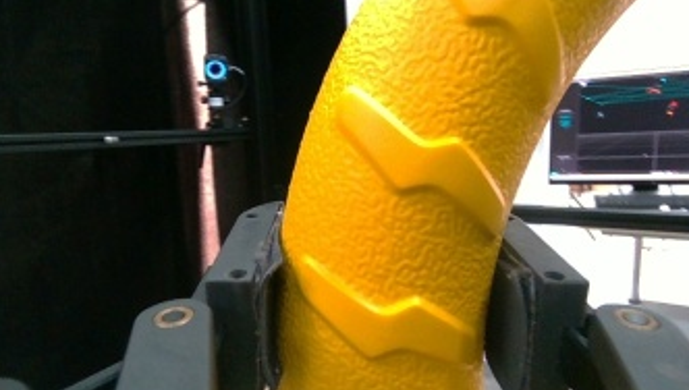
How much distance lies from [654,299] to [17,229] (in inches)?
73.08

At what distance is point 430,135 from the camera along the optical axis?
2.50 inches

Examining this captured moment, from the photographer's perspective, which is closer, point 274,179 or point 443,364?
point 443,364

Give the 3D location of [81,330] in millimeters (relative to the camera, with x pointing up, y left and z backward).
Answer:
(-349, 674, -1127)

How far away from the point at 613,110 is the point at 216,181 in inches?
50.24

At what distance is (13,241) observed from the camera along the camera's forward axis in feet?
3.285

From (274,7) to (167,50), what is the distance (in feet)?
1.218

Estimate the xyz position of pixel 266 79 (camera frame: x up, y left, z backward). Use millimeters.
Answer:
(368, 250, -1458)

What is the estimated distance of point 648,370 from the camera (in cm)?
5.5

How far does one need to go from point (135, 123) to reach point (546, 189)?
1311 millimetres

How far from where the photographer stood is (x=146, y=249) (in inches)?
50.04

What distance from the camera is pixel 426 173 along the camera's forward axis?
0.064 meters

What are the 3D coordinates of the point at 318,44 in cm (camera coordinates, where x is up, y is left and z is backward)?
(45.5, 7.9, -138.4)

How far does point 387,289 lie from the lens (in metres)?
0.068

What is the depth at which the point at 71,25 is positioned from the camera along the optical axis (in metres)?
1.075

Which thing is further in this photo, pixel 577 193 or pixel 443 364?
pixel 577 193

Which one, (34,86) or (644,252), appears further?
(644,252)

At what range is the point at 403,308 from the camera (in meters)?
0.068

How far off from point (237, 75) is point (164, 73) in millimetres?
221

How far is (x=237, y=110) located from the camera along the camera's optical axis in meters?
1.426

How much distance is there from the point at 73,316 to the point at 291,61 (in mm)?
950

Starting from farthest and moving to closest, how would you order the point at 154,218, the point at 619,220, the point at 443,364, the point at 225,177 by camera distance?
the point at 225,177, the point at 154,218, the point at 619,220, the point at 443,364

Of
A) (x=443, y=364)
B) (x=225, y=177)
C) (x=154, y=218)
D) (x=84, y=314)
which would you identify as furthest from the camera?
(x=225, y=177)
